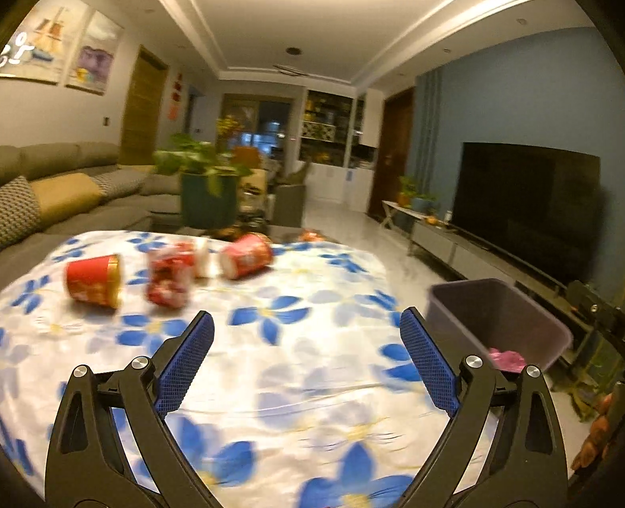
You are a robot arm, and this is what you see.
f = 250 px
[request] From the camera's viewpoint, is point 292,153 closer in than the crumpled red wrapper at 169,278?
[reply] No
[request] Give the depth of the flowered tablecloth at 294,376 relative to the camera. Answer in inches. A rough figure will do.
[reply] I'd say 8 inches.
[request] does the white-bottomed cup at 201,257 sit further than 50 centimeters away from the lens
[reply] No
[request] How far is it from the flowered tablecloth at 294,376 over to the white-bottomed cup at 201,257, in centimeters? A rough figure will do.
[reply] About 24 centimeters.
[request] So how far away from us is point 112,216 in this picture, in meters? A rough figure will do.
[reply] Maybe 1.06 meters.
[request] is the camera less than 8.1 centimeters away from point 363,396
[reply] No
